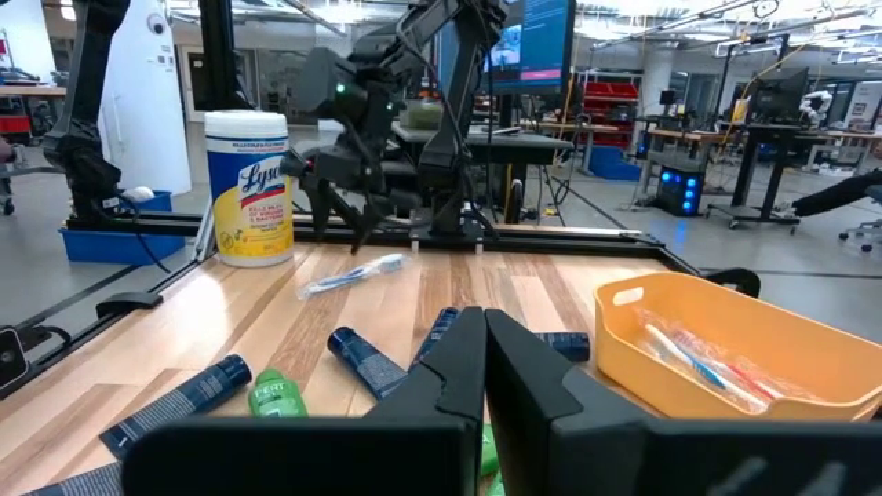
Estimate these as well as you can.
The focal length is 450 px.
**Question:** To decrease the distance from the dark navy tube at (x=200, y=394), which vertical direction in the image should the gripper take? Return JSON.
**Answer:** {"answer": "down"}

**Question:** Which direction, right or left, takes the gripper closer to the dark navy tube? Return JSON.
**Answer:** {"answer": "left"}

**Question:** Which sideways direction, as seen in the image, moves the gripper away from the green bottle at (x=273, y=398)? Return JSON.
**Answer:** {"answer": "right"}

